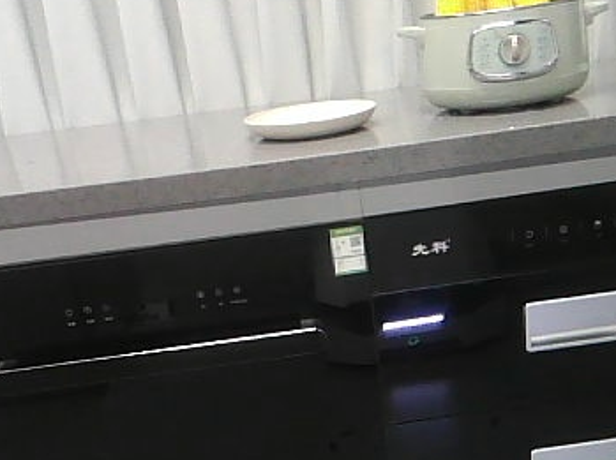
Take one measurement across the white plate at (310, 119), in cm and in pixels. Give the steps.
True span ≈ 17.1 cm
Opposite edges: (248, 127), (371, 112)
Span in pixels = √((371 - 248)² + (127 - 112)²) = 124 px
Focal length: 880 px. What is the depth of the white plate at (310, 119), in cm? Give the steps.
Depth = focal length × true span / span in pixels = 880 × 17.1 / 124 = 121.4 cm
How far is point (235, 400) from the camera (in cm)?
123.7
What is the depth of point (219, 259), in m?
1.16
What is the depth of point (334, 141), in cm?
119.2
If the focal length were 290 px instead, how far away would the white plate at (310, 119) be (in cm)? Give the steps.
Depth = focal length × true span / span in pixels = 290 × 17.1 / 124 = 40.0 cm
